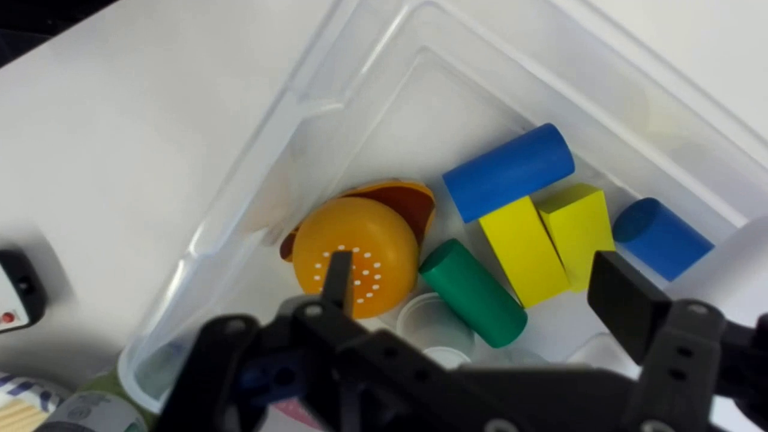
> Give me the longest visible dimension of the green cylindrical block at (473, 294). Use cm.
That's around 6.5cm.
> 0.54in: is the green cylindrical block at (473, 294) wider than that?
yes
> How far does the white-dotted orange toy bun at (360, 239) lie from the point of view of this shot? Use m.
It's about 0.227m away.
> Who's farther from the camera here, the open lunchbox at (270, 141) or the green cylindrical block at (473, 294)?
The green cylindrical block, by depth.
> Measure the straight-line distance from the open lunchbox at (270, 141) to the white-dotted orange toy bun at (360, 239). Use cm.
Straight line: 9.8cm.
